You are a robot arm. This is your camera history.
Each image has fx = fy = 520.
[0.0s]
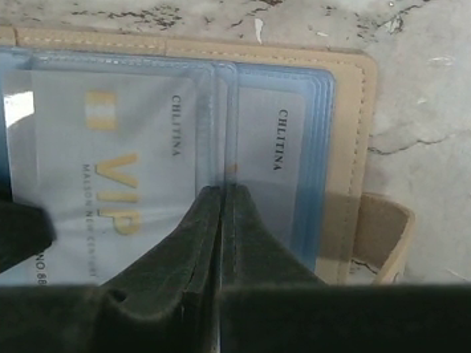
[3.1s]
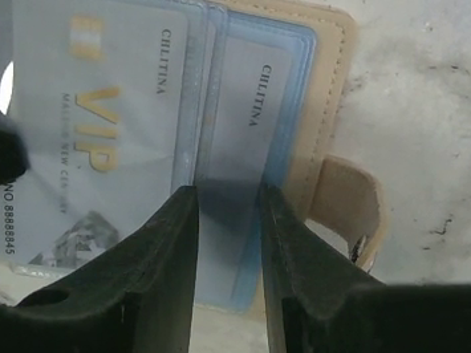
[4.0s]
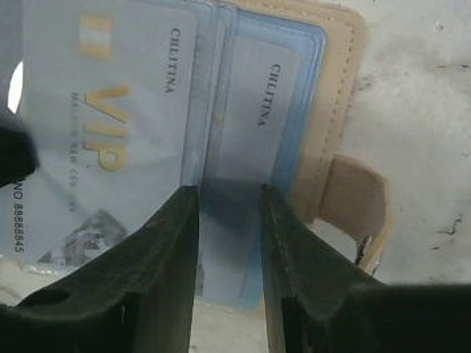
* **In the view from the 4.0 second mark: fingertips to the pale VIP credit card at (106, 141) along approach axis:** 1.3 cm
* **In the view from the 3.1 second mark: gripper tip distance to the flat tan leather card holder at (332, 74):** 4.6 cm
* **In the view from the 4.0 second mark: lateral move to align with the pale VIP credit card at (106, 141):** 3.5 cm to the left
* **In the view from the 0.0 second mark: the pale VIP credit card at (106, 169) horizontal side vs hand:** left
